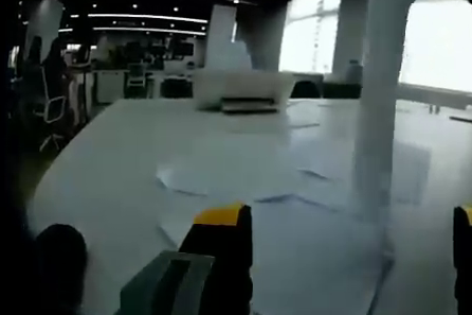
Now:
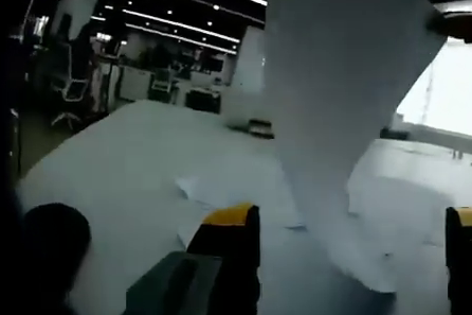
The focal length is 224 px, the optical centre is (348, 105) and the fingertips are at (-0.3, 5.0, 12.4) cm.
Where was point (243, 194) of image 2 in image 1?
[223, 177]
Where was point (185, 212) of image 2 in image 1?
[166, 203]
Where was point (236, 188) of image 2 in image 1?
[215, 171]
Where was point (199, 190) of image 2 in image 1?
[177, 178]
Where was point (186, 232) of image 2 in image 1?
[171, 226]
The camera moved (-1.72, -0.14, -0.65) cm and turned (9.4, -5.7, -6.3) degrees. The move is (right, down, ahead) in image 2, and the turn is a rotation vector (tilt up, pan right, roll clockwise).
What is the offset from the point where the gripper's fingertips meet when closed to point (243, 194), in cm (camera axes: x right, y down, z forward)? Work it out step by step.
In image 1: (223, 177)
Lens distortion: too large to triangulate
Depth ≈ 28.7 cm
Right of the camera ≈ -15.6 cm
Down from the camera ≈ 13.3 cm
From the fingertips = (right, down, depth) - fingertips = (-15.6, 13.3, 28.7) - (-0.3, 5.0, 12.4) = (-15.3, 8.3, 16.3) cm
Between the fingers? no
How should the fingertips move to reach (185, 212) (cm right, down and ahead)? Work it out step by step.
In image 1: (166, 203)
Lens distortion: too large to triangulate
Depth ≈ 18.2 cm
Right of the camera ≈ -18.6 cm
Down from the camera ≈ 12.3 cm
From the fingertips = (right, down, depth) - fingertips = (-18.6, 12.3, 18.2) - (-0.3, 5.0, 12.4) = (-18.3, 7.3, 5.8) cm
Between the fingers? no
